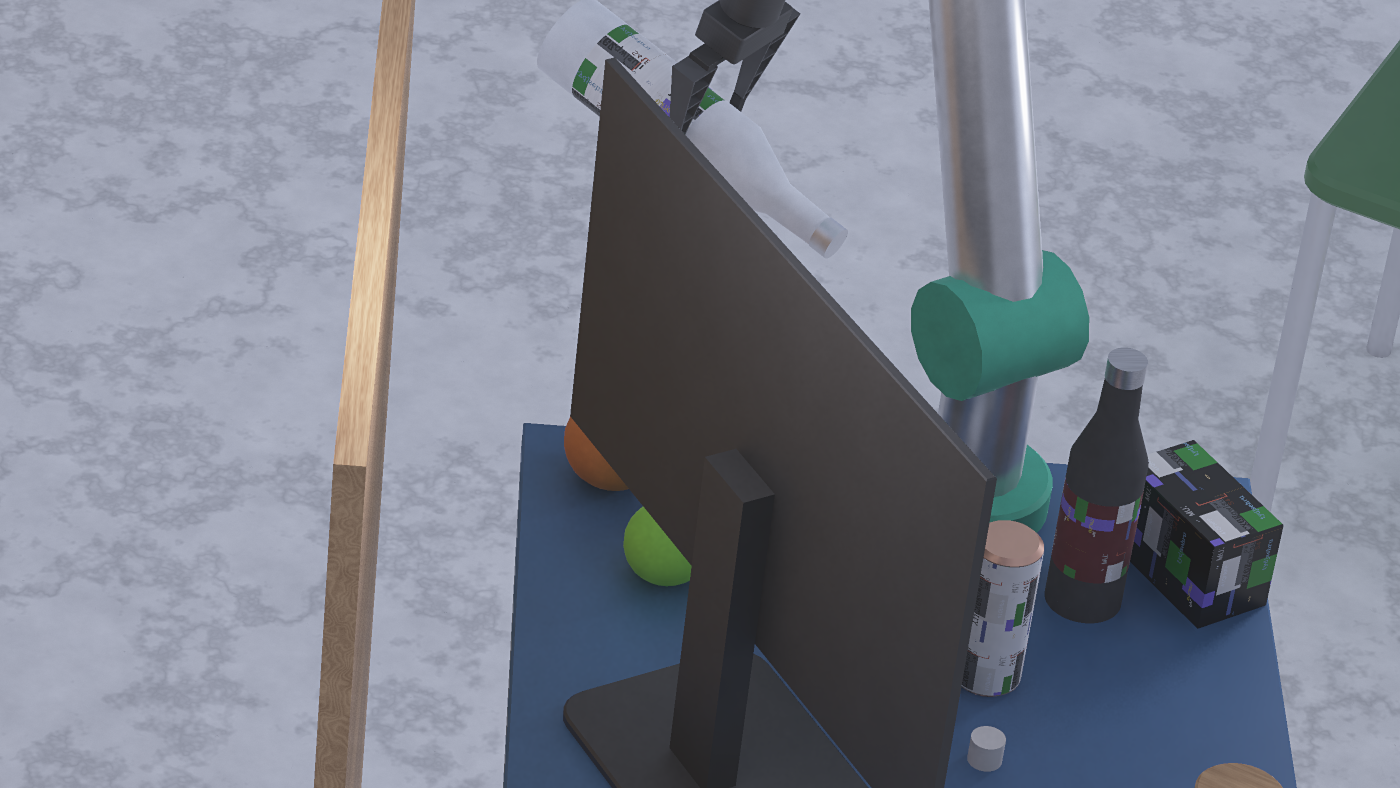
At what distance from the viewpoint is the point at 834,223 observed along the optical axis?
378.8 cm

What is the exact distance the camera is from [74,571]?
4.638m

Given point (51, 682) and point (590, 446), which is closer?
point (590, 446)

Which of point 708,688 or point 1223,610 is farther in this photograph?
point 1223,610

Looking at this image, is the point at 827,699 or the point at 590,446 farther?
the point at 590,446

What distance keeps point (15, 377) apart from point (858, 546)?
1996mm

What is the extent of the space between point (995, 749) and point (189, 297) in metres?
1.869

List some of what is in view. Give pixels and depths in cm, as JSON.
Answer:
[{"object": "box", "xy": [1204, 537], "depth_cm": 349.3}, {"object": "can", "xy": [1003, 609], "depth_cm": 338.9}]

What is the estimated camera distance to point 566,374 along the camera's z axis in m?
4.980

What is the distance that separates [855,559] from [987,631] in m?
0.346

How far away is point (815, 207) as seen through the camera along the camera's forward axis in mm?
3796

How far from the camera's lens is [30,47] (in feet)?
17.682

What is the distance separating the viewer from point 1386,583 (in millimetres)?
4826

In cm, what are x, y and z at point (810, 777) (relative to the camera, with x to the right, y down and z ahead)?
(8.0, 27.9, 333.9)

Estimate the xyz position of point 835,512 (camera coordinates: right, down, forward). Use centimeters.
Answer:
(9.1, 8.0, 309.1)

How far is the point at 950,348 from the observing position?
137.68 inches

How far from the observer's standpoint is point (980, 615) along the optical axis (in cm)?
339.8

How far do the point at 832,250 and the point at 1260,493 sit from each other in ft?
3.834
